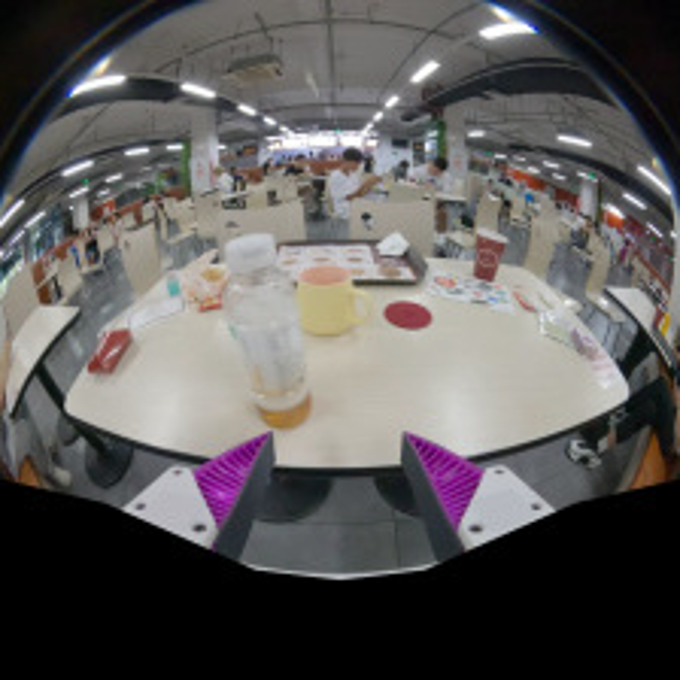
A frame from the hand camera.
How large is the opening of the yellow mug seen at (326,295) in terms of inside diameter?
Approximately 2.9 in.
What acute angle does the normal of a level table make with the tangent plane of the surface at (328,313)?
Approximately 6°.
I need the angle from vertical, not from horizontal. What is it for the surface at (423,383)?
Approximately 90°.
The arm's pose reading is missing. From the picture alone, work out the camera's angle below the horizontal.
Approximately 39°.
